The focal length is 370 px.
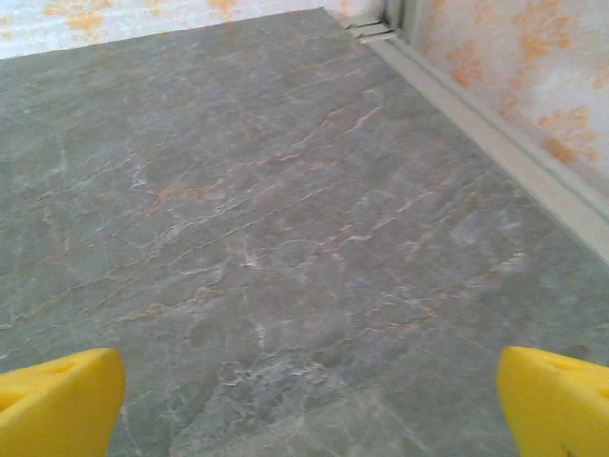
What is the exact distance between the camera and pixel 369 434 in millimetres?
141

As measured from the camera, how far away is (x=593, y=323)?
0.17 meters

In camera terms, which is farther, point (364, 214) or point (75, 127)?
point (75, 127)

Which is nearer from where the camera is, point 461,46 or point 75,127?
point 75,127

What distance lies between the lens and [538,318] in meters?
0.17

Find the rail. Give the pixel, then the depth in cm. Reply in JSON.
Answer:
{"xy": [495, 143], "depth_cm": 27.7}

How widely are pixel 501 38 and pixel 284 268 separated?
303mm

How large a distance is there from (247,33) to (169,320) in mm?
331

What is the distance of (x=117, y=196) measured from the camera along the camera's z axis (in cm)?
23.3

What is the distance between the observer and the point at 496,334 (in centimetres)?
16.6

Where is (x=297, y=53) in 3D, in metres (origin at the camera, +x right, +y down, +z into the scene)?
(-0.011, -0.166, 0.359)

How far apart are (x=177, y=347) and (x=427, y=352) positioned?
11.1cm

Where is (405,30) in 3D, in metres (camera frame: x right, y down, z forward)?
(0.116, -0.231, 0.439)

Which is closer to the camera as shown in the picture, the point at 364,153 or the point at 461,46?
the point at 364,153

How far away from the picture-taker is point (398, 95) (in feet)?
0.99

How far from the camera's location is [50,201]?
23.1 centimetres

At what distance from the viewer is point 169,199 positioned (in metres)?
0.23

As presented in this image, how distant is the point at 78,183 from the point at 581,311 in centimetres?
29.5
